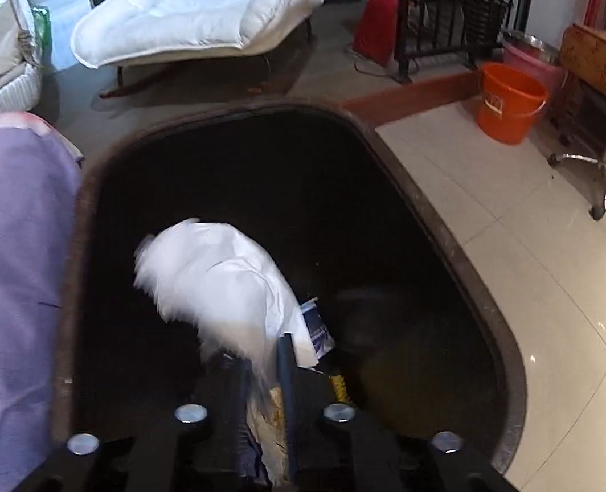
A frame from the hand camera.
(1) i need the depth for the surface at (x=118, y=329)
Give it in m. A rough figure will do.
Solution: 0.20m.
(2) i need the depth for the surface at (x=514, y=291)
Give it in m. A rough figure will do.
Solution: 0.83m.
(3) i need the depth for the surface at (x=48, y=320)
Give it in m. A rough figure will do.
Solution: 0.14m.
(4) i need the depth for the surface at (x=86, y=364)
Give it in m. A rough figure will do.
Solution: 0.14m.
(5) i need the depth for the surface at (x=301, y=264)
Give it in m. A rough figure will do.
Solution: 0.39m.
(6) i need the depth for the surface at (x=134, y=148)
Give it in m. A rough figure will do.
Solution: 0.24m.
